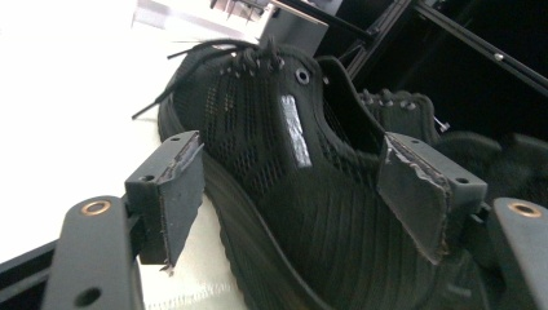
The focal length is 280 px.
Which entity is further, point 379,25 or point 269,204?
point 379,25

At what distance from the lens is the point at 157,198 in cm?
7.2

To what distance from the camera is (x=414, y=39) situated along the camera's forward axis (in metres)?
1.136

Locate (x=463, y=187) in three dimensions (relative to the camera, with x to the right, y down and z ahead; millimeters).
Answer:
(48, 8, 70)

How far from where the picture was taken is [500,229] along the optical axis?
0.061 metres

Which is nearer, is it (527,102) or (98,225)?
(98,225)

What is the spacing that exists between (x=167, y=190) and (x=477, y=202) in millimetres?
81

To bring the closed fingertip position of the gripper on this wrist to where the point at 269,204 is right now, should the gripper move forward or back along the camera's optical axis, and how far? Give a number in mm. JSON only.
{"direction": "forward", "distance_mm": 37}

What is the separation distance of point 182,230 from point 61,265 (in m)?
0.037

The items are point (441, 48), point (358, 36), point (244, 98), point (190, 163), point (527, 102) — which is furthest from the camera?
point (358, 36)

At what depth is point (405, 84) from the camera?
46.05 inches

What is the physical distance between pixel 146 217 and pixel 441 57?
1.273 m

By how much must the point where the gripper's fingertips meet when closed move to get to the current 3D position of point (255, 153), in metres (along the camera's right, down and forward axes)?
(-0.021, -0.003, 0.048)

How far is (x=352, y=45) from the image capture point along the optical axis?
4.092 feet

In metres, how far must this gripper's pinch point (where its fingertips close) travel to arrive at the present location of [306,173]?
0.032

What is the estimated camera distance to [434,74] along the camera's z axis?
1093mm

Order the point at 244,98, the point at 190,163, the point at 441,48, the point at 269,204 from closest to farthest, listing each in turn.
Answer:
the point at 190,163, the point at 269,204, the point at 244,98, the point at 441,48

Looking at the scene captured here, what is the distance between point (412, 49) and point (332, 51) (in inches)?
13.03

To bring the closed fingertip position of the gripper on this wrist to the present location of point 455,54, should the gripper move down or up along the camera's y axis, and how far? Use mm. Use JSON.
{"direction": "up", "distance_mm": 380}

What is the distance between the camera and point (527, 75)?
3.008 feet

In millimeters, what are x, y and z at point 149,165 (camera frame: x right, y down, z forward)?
(-36, 3, 81)

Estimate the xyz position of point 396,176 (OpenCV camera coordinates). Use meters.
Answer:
(0.041, 0.007, 0.094)

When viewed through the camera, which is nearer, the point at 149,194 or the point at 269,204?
the point at 149,194

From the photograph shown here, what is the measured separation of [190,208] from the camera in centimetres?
9.3

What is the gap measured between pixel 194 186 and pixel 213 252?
0.088m

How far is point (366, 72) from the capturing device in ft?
4.117

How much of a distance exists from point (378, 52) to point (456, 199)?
1.286 metres
